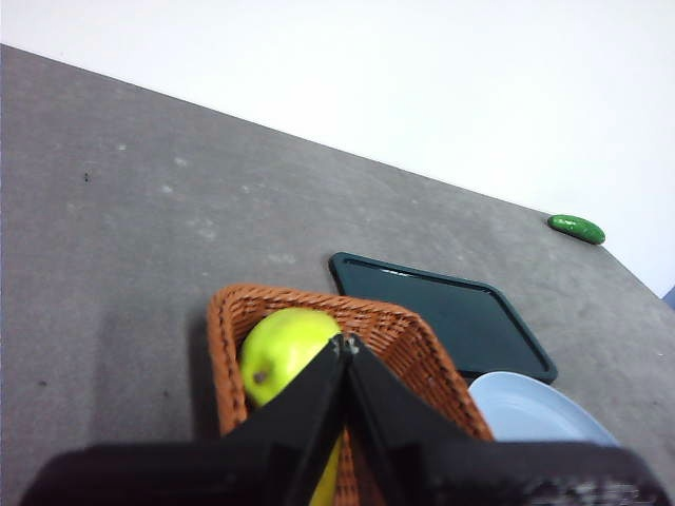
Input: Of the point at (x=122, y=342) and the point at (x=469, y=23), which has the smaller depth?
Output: point at (x=122, y=342)
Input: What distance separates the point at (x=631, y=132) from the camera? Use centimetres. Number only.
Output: 104.2
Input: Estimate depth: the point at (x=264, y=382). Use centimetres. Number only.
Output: 29.4
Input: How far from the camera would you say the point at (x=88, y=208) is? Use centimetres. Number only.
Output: 44.0
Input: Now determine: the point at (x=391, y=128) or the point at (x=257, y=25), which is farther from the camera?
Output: point at (x=391, y=128)
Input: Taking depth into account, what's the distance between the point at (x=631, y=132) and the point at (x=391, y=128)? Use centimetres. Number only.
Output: 56.4
